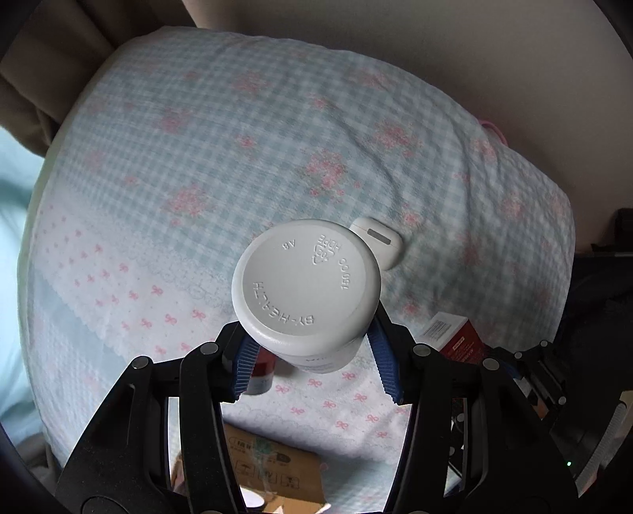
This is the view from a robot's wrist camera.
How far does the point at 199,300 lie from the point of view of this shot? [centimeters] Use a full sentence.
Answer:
The point at 199,300 lies at roughly 24.2 cm from the camera.
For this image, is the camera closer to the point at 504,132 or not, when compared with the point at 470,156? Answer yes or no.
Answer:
No
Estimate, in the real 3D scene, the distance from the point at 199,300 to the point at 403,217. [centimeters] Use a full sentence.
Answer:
The estimated distance from the point at 403,217 to the point at 199,300 is 24.3 cm.
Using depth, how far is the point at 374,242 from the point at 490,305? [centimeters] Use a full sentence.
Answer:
From the point at 374,242 to the point at 490,305 it is 18.7 cm.
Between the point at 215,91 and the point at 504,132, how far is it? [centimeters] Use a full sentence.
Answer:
The distance of the point at 504,132 from the point at 215,91 is about 56.1 cm.
